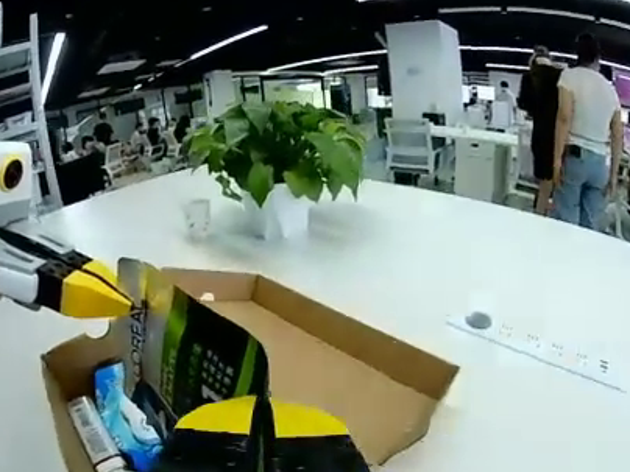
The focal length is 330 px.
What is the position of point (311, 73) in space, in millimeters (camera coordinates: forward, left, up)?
(5541, -19, 2967)

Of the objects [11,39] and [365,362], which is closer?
[365,362]

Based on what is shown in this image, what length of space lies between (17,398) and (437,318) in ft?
1.930

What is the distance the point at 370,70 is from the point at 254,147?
5.829m

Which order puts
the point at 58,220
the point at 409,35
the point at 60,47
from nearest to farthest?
the point at 58,220, the point at 60,47, the point at 409,35

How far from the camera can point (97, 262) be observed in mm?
200

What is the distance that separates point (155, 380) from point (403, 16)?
19.631 ft

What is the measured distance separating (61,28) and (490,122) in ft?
20.141

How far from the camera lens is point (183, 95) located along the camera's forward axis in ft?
17.744

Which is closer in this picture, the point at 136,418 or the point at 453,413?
the point at 136,418

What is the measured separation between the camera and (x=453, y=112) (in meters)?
4.872

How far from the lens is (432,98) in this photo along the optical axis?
4849 mm

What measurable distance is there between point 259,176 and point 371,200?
478 millimetres

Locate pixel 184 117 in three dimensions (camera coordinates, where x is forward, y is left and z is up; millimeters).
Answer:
(5503, 2350, 2239)

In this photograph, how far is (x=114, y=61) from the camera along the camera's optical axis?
430.8cm

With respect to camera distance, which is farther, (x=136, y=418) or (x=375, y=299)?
(x=375, y=299)

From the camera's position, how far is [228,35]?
469.7cm

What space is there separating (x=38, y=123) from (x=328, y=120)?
1895 millimetres

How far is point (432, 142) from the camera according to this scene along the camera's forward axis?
3.185m

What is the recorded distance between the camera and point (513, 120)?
4309 mm

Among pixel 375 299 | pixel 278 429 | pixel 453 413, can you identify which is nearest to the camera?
pixel 278 429

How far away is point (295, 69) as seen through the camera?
550.6 centimetres

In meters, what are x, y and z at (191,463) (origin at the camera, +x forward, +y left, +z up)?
(0.059, 0.026, -0.053)
